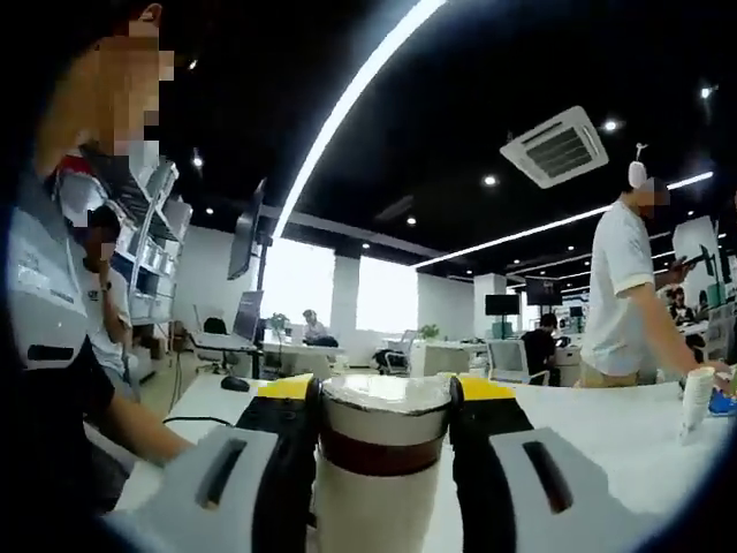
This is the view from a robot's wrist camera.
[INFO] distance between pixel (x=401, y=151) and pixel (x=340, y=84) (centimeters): 109.9
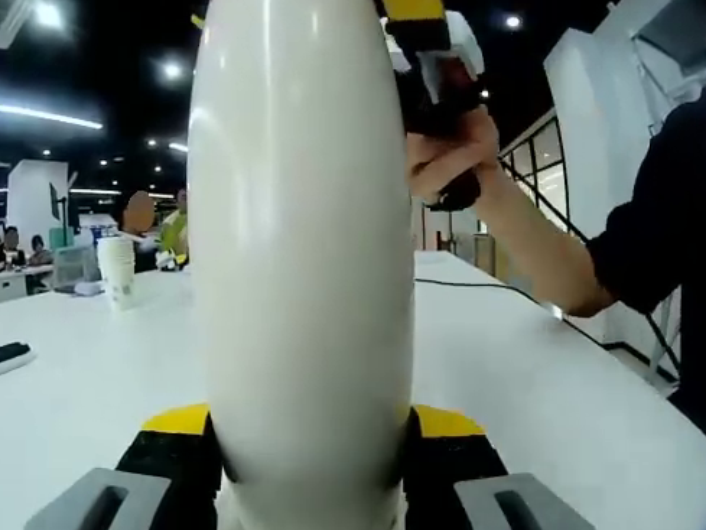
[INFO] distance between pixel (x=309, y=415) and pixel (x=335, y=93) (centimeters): 7.9
